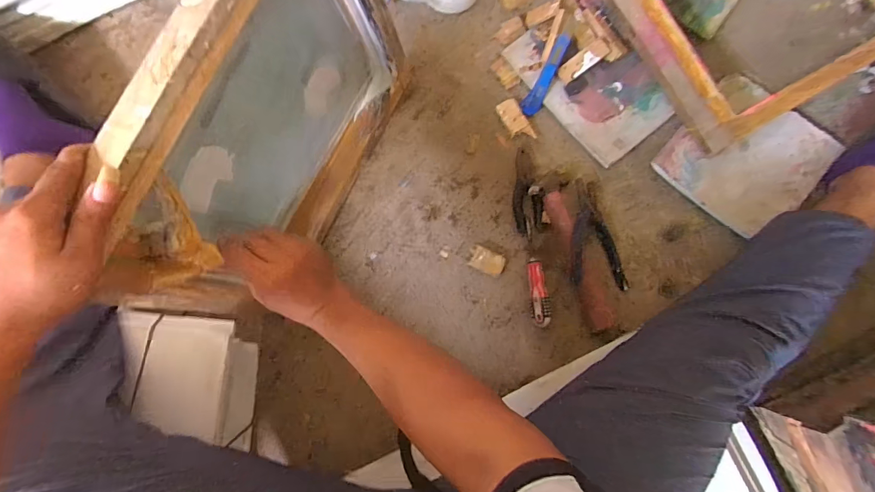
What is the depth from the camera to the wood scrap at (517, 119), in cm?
72.7
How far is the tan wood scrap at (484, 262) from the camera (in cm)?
70.3
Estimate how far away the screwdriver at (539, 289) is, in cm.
68.0
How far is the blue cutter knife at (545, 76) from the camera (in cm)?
71.5
